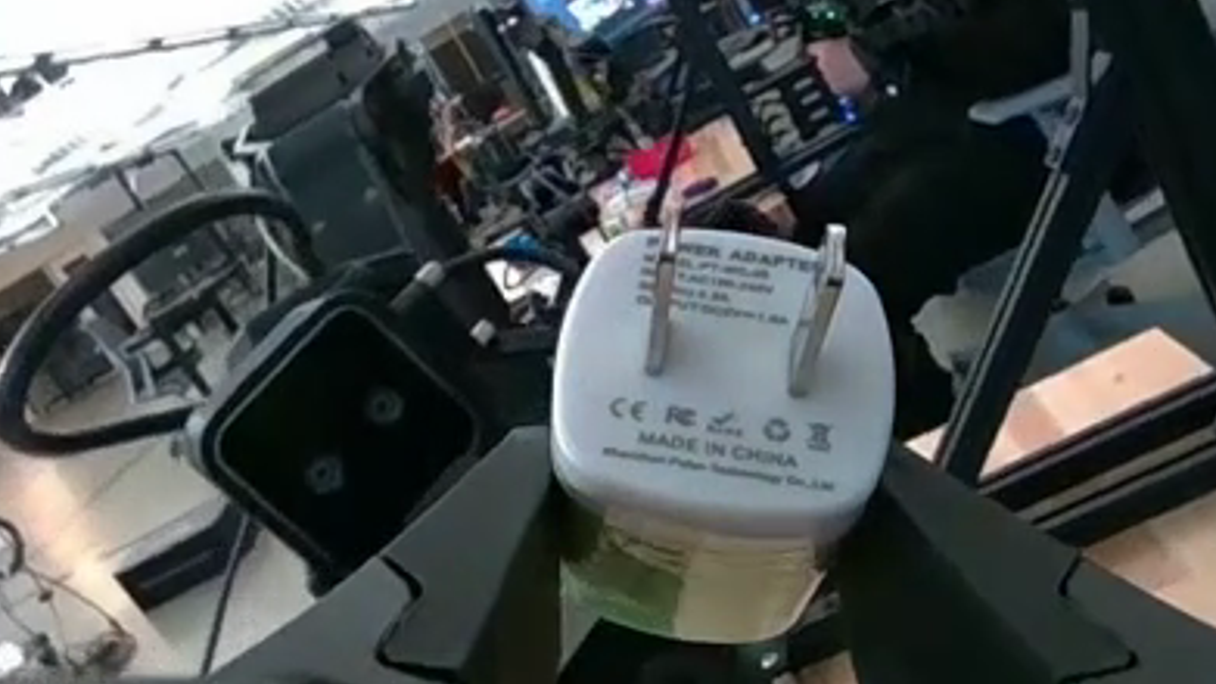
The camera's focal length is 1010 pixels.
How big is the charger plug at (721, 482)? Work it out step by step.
Actual size ≈ 4.3 cm
Endpoints: (721, 231), (721, 642)
Apparent size = 642 − 231 = 411 px
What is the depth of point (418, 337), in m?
0.21
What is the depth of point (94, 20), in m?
3.61
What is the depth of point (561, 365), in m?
0.09
